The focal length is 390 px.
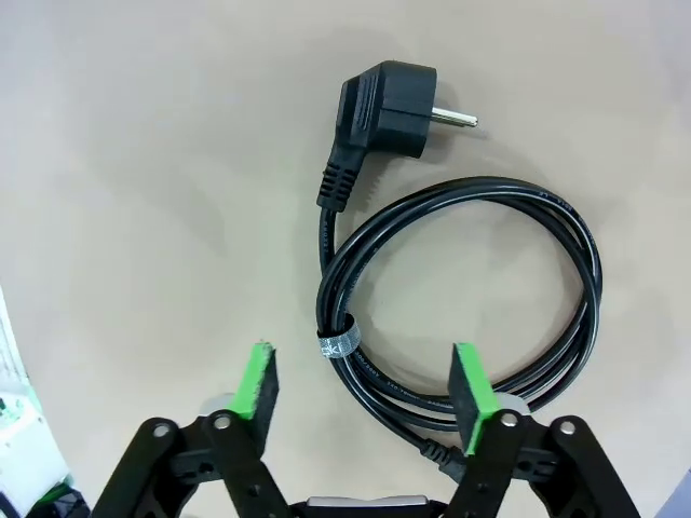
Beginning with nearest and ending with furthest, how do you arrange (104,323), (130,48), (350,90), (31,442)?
1. (350,90)
2. (130,48)
3. (104,323)
4. (31,442)

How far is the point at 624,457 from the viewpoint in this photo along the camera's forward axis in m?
0.213

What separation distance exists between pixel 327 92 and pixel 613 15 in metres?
0.153

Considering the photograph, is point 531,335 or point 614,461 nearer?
point 531,335

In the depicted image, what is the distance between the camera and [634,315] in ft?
0.592

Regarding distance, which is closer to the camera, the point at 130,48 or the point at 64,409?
the point at 130,48

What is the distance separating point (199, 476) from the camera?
0.302 ft

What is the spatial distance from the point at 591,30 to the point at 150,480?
242 millimetres

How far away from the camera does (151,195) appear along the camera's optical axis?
0.184m

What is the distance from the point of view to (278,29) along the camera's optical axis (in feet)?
0.507

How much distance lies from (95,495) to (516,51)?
48.0 cm

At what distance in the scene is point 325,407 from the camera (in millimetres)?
214

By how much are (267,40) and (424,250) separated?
4.84 inches

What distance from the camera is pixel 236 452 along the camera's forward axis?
0.086m

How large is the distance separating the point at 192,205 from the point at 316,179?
6.4 cm

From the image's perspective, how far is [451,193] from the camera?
0.525ft

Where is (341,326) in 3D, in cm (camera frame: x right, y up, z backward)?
(-0.3, -2.7, -17.8)

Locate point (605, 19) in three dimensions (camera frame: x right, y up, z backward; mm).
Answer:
(127, 122, -135)

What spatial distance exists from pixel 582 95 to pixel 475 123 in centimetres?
6.3

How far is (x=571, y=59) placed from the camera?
0.477 feet

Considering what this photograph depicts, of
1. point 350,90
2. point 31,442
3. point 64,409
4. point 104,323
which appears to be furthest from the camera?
point 31,442

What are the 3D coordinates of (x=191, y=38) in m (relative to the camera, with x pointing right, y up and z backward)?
(-0.076, 0.111, -0.158)

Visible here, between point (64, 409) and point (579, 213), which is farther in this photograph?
point (64, 409)
